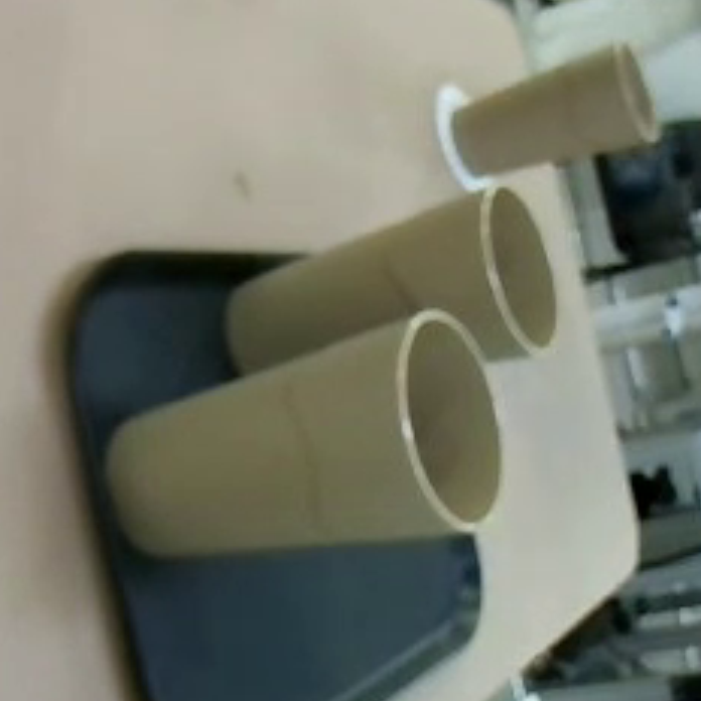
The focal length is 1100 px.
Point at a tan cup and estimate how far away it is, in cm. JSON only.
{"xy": [364, 439], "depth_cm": 39.1}
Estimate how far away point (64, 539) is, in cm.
44.5
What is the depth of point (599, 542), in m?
1.004
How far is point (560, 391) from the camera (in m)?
0.999
